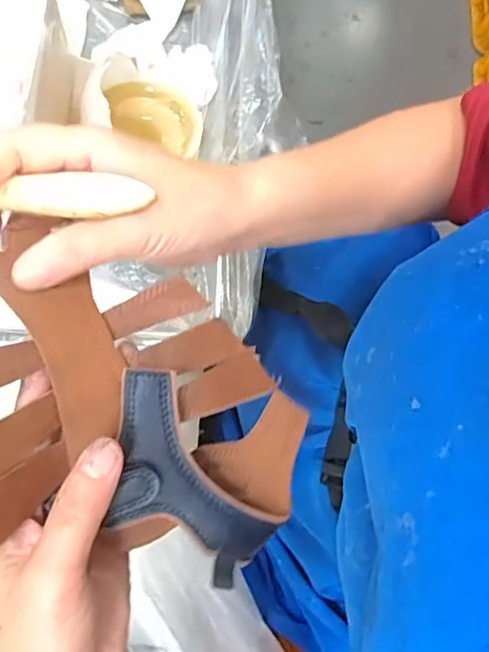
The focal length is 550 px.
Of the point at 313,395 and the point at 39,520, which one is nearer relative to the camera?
the point at 39,520

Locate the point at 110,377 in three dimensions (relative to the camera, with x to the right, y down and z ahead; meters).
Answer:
(-0.060, 0.021, 0.241)

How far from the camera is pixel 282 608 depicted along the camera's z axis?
0.446 m

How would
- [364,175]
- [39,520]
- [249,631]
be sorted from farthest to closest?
[249,631], [364,175], [39,520]

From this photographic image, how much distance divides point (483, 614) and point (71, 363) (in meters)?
0.170

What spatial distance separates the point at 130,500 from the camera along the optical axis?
227 millimetres

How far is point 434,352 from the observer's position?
22.6 cm

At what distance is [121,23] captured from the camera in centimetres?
46.4

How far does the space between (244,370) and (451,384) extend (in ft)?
0.318

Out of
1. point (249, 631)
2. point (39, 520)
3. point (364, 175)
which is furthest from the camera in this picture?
point (249, 631)

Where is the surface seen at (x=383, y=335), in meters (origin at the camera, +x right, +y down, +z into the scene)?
(0.062, 0.002, 0.259)

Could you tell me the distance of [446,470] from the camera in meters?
0.208

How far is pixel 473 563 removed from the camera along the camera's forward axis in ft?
0.628

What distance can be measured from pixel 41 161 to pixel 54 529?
0.143 meters

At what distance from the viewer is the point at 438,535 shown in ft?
0.661

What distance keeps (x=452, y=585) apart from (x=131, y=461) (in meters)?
0.122

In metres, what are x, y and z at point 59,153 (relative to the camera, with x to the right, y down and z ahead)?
(-0.079, -0.074, 0.220)

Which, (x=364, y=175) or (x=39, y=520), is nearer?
(x=39, y=520)

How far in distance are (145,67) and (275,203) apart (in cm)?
26.2

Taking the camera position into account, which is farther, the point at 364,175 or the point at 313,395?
the point at 313,395

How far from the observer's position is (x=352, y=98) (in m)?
1.313

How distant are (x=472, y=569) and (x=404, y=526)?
0.085 ft

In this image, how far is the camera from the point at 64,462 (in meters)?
0.233
